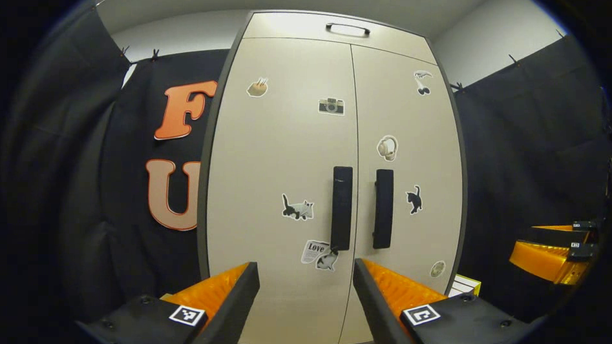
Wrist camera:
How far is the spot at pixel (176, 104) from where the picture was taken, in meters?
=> about 0.817 meters
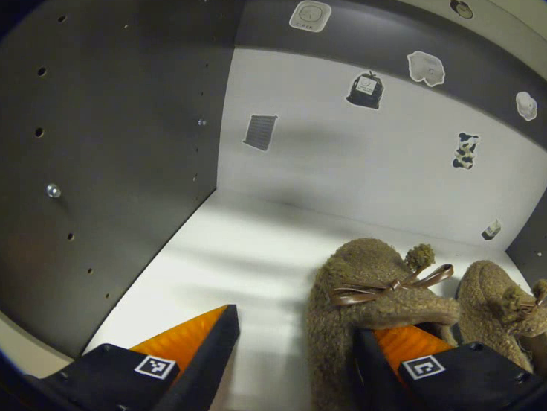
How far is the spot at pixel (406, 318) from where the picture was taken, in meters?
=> about 0.091 meters
